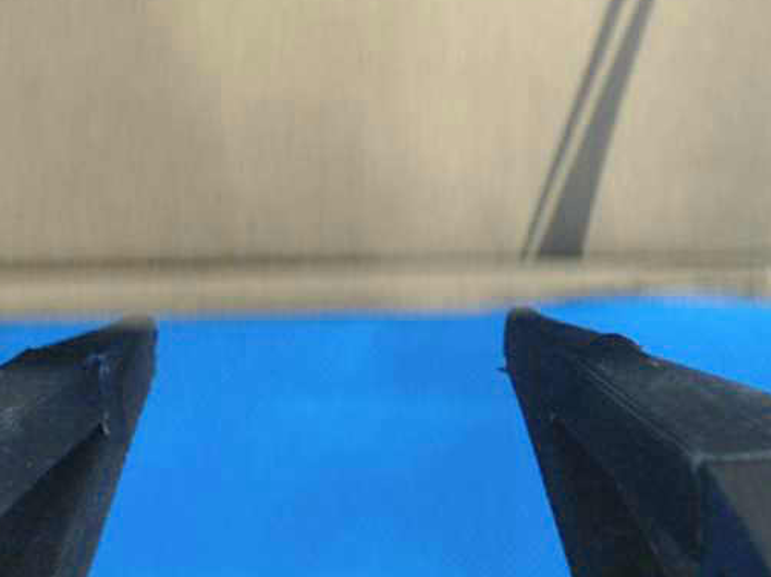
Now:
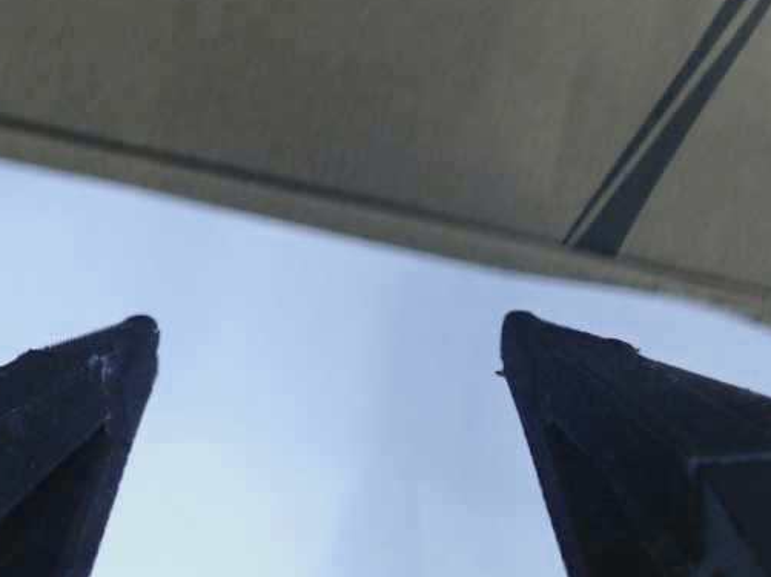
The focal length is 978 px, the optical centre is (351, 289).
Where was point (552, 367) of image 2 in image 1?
on the gripper
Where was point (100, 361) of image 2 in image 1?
on the gripper
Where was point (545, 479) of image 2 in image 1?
on the gripper
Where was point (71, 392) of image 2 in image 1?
on the gripper
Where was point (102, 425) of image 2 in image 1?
on the gripper
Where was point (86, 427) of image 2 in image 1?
on the gripper
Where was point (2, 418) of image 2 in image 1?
on the gripper
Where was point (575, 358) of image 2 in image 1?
on the gripper
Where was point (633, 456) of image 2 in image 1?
on the gripper
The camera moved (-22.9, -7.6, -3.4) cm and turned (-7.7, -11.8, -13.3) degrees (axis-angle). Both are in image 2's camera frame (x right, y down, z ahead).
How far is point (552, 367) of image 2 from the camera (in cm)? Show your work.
In image 1: it moves with the camera, so can't triangulate
Estimated depth ≈ 13.6 cm
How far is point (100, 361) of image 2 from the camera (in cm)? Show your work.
In image 1: it moves with the camera, so can't triangulate
Estimated depth ≈ 13.8 cm
